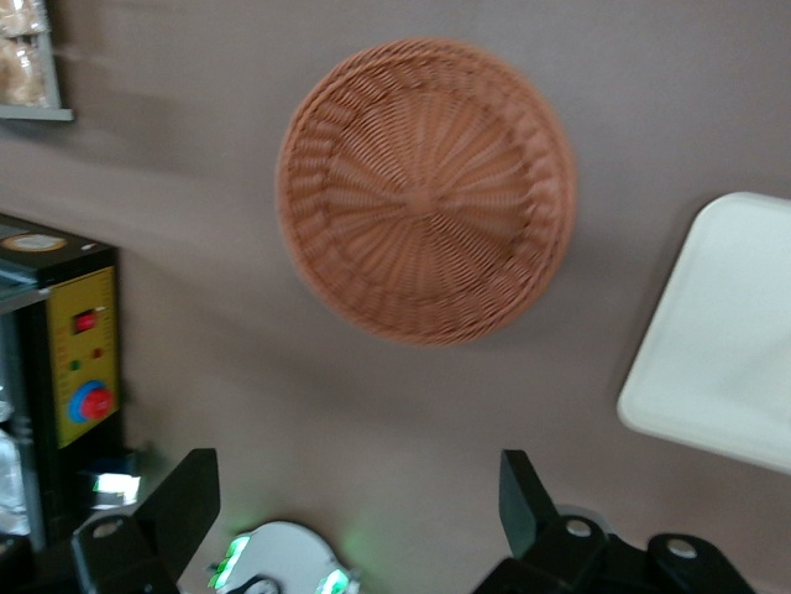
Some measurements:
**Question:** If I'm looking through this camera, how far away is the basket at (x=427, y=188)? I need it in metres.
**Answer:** Somewhere near 0.500 metres.

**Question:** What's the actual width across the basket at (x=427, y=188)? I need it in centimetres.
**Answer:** Looks like 29.0 centimetres.

